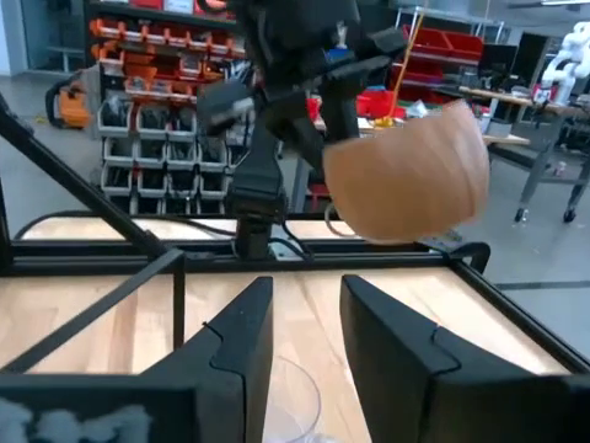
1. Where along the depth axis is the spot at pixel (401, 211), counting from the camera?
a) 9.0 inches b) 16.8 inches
a
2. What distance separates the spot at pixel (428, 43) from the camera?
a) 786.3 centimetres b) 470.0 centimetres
b
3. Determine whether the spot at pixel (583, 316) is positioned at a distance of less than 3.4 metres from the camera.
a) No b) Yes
b
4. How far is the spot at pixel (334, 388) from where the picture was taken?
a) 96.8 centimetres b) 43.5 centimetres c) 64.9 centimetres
b
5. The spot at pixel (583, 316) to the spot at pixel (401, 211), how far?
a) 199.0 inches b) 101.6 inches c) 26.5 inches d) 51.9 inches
b
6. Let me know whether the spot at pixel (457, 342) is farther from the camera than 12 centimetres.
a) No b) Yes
a
